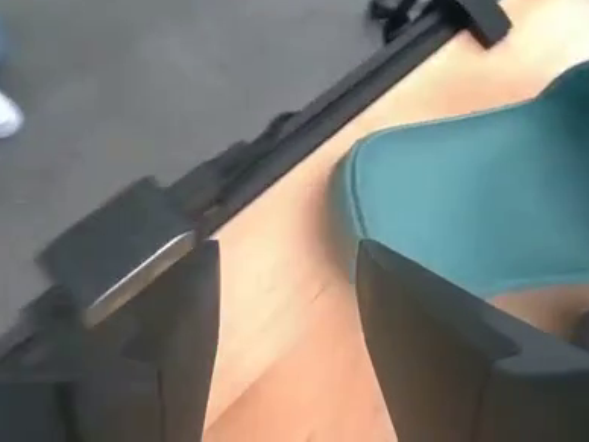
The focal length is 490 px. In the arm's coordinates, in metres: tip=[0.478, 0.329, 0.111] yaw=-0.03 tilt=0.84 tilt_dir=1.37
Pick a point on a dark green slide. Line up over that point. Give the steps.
Dark green slide: pixel (541, 192)
Where the gripper would land: (224, 332)
Error right in the picture ≈ 0.149 m
Error up in the picture ≈ 0.066 m
Picture right, in the arm's axes = (cos(yaw), sin(yaw)) = (cos(-0.03), sin(-0.03)) = (1.000, -0.030)
Picture up, in the arm's axes = (-sin(yaw), cos(yaw)) = (0.030, 1.000)
Move = error right × picture right + error up × picture up = 0.149 × (1.000, -0.030) + 0.066 × (0.030, 1.000) = (0.151, 0.062) m
New position = tip + move = (0.478, 0.329) + (0.151, 0.062) = (0.629, 0.391) m
Length of the move = √(0.151² + 0.062²) = 0.163 m
Lined up to begin with (within 0.02 m)? 0.163 ≥ 0.02, so no
